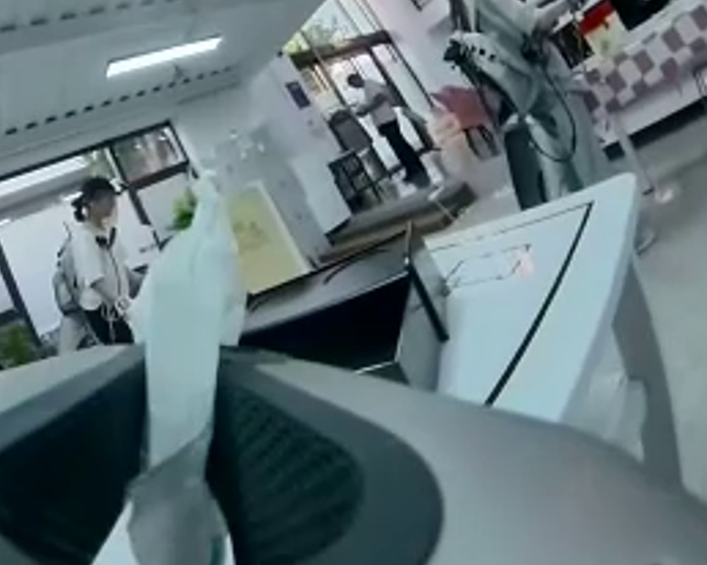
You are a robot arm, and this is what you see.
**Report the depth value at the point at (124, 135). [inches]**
Roughly 162.6 inches

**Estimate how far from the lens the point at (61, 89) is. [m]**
Roughly 3.017 metres

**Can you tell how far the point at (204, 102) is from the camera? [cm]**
Roughly 462.7 centimetres

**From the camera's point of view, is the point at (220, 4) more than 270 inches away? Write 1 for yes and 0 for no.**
0

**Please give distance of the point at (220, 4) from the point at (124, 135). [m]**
Roughly 2.074 metres

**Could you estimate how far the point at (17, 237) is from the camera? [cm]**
Roughly 349.8 centimetres

